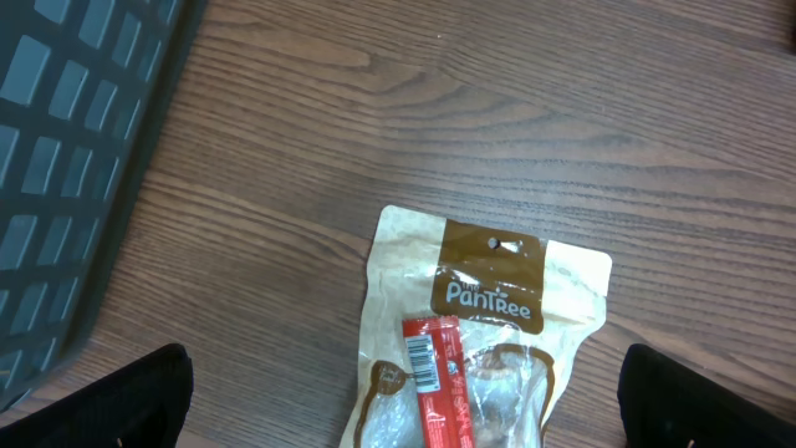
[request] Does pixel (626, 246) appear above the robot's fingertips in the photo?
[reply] Yes.
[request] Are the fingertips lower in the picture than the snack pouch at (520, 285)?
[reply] Yes.
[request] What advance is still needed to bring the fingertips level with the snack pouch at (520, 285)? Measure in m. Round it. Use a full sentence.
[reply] Along the gripper's pointing direction, the snack pouch at (520, 285) lies ahead of the fingertips by 0.14 meters.
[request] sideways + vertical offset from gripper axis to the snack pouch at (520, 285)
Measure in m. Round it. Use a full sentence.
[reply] The in-plane displacement from the gripper axis to the snack pouch at (520, 285) amounts to 0.08 meters right and 0.08 meters down.
